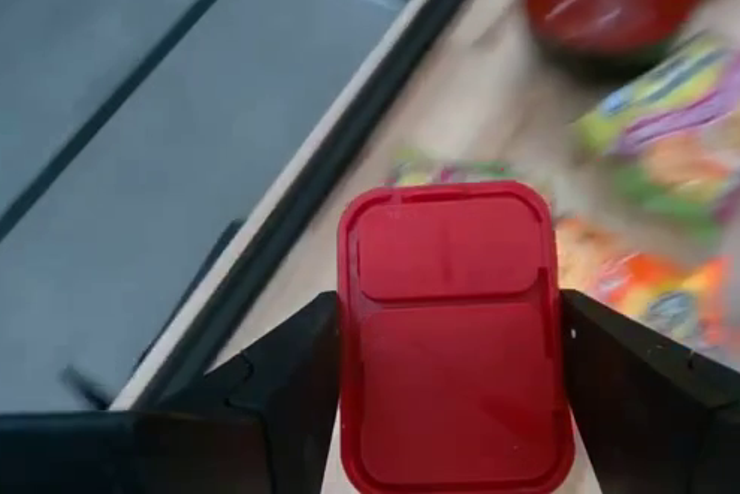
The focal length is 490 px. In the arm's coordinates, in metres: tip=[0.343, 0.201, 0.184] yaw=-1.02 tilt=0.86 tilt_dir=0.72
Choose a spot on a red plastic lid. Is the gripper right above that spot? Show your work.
Red plastic lid: at (453, 337)
Spot straight below the gripper: (455, 313)
Offset right in the picture: about 0.001 m
Offset up in the picture: about -0.009 m
Picture right, in the arm's axes = (cos(yaw), sin(yaw)) = (cos(-1.02), sin(-1.02)) = (0.523, -0.852)
Picture up, in the arm's axes = (-sin(yaw), cos(yaw)) = (0.852, 0.523)
Move = offset right * picture right + offset up * picture up = 0.001 * (0.523, -0.852) + (-0.009) * (0.852, 0.523) = (-0.007, -0.006) m
New position = tip + move = (0.343, 0.201) + (-0.007, -0.006) = (0.336, 0.195) m
Length of the move = sqrt((-0.007)^2 + (-0.006)^2) = 0.009 m
Lined up (within 0.02 m)? 0.009 < 0.02, so yes
